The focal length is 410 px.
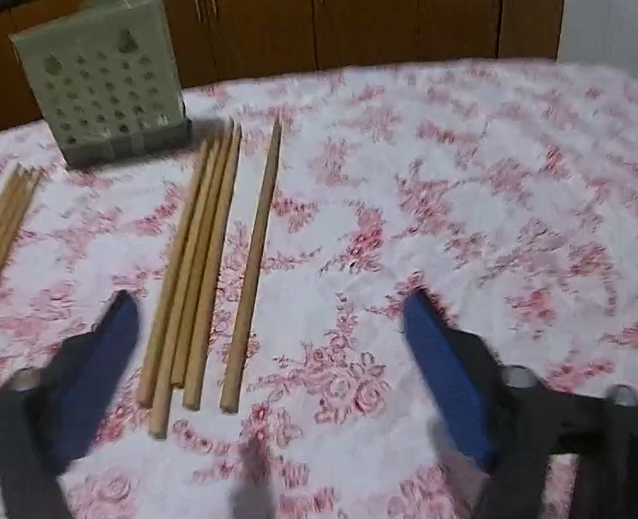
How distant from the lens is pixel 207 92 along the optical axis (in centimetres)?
43.2

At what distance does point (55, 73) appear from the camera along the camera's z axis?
0.871ft

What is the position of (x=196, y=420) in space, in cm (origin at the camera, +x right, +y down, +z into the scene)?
(-5.8, 8.2, 18.7)

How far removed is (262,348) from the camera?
0.216 metres

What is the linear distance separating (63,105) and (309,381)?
1.000 feet

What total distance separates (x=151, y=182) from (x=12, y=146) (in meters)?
0.248

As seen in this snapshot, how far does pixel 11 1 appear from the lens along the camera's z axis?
96.9 cm

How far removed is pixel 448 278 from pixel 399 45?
4.836 feet

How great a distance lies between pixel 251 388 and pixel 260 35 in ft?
4.674

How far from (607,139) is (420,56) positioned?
4.360 ft

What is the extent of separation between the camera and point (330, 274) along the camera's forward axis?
0.821 feet

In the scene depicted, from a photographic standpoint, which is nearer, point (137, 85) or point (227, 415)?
point (227, 415)

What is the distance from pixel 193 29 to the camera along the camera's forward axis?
1.247m

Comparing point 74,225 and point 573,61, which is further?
point 573,61

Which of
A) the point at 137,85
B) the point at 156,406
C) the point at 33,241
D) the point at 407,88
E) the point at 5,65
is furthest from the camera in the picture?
the point at 5,65

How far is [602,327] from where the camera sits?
0.675ft

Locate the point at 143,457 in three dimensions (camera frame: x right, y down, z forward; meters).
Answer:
(-0.081, 0.101, 0.171)

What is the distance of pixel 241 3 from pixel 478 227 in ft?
4.386

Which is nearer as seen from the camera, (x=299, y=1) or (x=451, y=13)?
(x=299, y=1)

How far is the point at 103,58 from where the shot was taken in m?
0.271

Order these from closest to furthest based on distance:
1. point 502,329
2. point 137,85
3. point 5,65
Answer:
point 502,329 < point 137,85 < point 5,65

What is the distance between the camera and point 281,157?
0.337 metres

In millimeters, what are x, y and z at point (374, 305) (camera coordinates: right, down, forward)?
(32, 27, 232)
